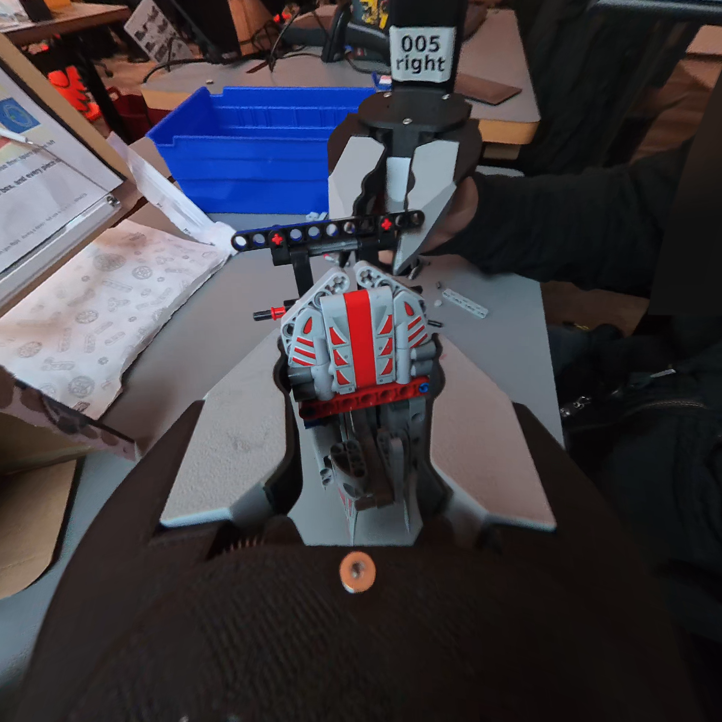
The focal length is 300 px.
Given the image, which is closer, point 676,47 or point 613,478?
point 613,478

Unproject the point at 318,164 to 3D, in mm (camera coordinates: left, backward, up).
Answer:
(55, -388, 252)

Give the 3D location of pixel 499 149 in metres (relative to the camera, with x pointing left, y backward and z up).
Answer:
(-0.250, -0.549, 0.383)

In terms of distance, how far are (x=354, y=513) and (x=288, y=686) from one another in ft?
0.365

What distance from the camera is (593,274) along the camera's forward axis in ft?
1.170

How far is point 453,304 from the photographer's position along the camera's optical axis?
344 millimetres

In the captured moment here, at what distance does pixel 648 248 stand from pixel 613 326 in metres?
0.152

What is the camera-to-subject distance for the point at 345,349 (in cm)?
10.9

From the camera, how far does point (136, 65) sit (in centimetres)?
335.1

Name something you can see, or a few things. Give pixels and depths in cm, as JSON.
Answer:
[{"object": "loose grey beam", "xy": [464, 302], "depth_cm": 33.7}, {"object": "instruction stand", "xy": [39, 176], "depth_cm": 28.8}, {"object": "grey table", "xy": [187, 351], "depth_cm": 30.4}, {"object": "blue bin", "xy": [254, 156], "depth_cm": 38.2}, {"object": "black holed beam", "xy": [328, 232], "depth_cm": 14.0}]

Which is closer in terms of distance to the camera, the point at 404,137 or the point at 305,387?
the point at 305,387

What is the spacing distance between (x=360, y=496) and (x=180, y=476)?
8.2 centimetres

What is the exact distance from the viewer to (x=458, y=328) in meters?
0.323

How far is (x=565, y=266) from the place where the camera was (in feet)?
1.147

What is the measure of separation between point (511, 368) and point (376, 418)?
206 millimetres

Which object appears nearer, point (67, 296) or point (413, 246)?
point (413, 246)

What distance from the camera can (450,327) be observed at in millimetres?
325

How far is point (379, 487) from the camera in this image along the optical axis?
0.434 feet
